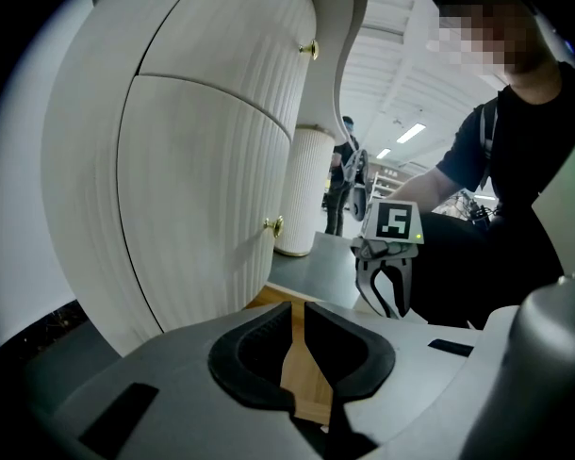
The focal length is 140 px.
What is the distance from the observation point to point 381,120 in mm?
2393

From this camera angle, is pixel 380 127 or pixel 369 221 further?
pixel 380 127

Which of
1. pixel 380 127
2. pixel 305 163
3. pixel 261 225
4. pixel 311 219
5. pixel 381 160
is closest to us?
pixel 261 225

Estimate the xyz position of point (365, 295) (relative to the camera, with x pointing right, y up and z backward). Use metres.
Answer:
(0.128, -0.109, -0.204)

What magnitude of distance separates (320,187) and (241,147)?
26.67 inches

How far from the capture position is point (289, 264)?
759 mm

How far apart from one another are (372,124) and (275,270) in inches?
160.31

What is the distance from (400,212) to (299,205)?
23.13 inches

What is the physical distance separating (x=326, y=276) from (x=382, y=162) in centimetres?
586.3

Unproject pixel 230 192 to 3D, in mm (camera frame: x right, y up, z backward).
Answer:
(-48, 32, -115)

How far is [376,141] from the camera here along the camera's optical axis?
3458mm

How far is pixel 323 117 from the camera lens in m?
0.476

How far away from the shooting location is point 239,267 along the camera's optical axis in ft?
0.497

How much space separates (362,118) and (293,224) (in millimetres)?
3659

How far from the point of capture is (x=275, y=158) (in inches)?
5.79

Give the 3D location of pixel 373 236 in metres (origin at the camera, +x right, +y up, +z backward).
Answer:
(0.125, -0.009, -0.187)

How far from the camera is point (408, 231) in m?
0.166

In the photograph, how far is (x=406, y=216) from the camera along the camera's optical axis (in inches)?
6.53

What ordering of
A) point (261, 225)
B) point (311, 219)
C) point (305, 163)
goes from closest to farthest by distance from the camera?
1. point (261, 225)
2. point (305, 163)
3. point (311, 219)

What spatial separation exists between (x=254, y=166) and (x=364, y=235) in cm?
17.7

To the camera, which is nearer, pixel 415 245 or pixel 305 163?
pixel 415 245

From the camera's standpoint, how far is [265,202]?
156 mm

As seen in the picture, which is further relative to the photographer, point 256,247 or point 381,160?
point 381,160
